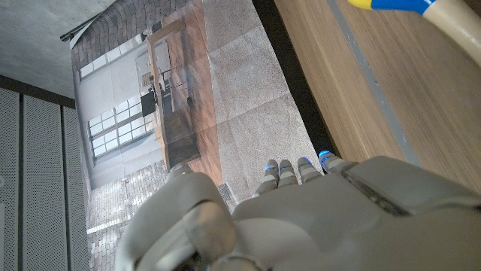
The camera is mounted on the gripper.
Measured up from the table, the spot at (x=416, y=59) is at 0 centimetres.
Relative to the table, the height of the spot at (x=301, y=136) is 8 centimetres.
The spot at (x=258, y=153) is 20 centimetres above the table.
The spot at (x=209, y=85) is 29 centimetres above the table.
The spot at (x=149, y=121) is 53 centimetres above the table.
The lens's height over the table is 15 centimetres.
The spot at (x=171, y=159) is 46 centimetres above the table.
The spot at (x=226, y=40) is 19 centimetres above the table.
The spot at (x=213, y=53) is 25 centimetres above the table.
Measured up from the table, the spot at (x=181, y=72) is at 37 centimetres.
